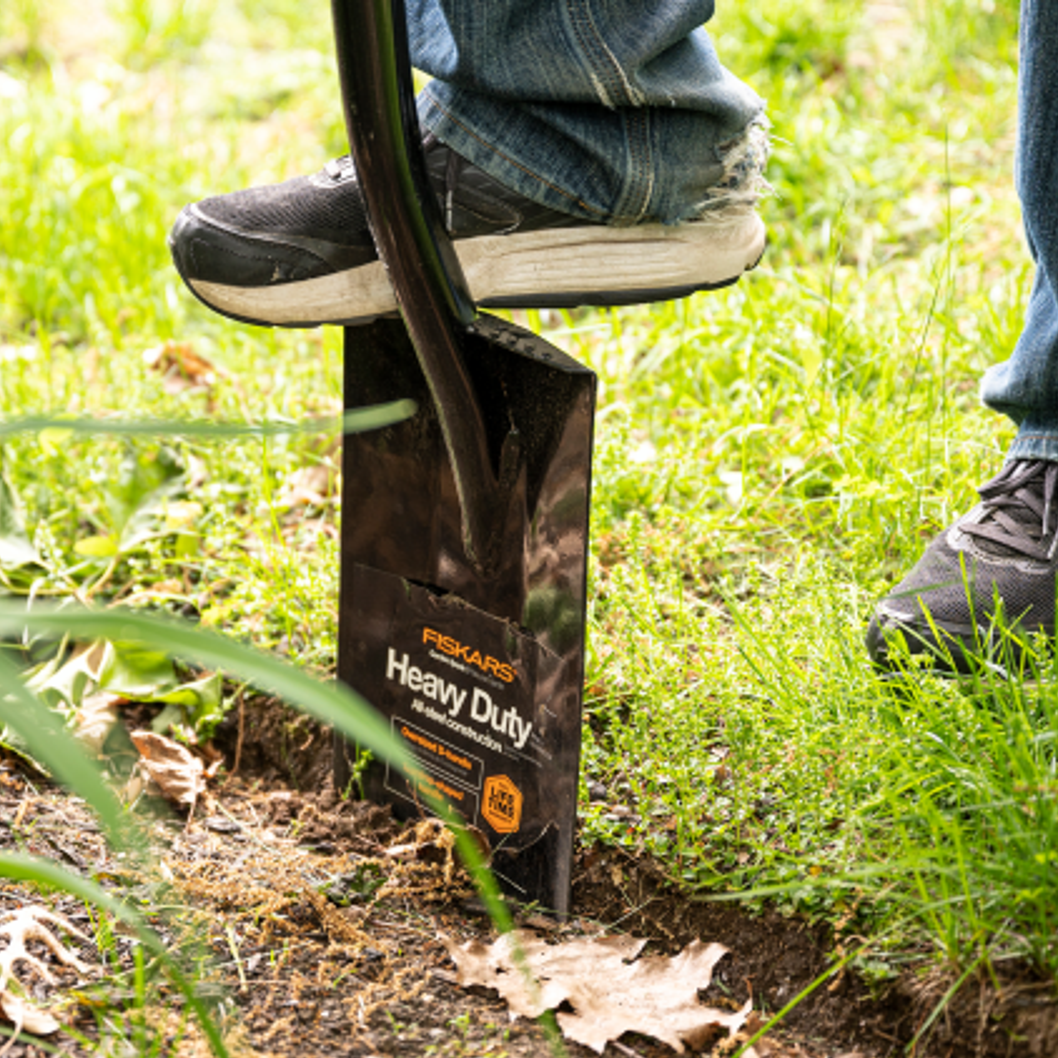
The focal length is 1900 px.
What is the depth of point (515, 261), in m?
0.92
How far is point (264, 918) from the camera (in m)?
0.88
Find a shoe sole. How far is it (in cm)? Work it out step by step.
Pixel: (525, 274)
Edges: (204, 304), (765, 249)
Size in the image = √((765 - 204)² + (304 - 249)²) = 564 px
Actual size ≈ 27.4 cm
Depth = focal length × actual size / size in the image = 1900 × 27.4 / 564 = 92.3 cm
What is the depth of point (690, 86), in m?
0.89
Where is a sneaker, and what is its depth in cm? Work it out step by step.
Pixel: (485, 226)
Edges: (169, 246), (765, 246)
Size in the image = 765 - 169 = 596 px
Actual size ≈ 29.0 cm
Depth = focal length × actual size / size in the image = 1900 × 29.0 / 596 = 92.4 cm
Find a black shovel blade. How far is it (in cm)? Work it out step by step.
Pixel: (470, 612)
Edges: (460, 332), (510, 893)
Size in the image = √((510 - 460)² + (893 - 332)²) = 563 px
Actual size ≈ 27.1 cm
Depth = focal length × actual size / size in the image = 1900 × 27.1 / 563 = 91.5 cm
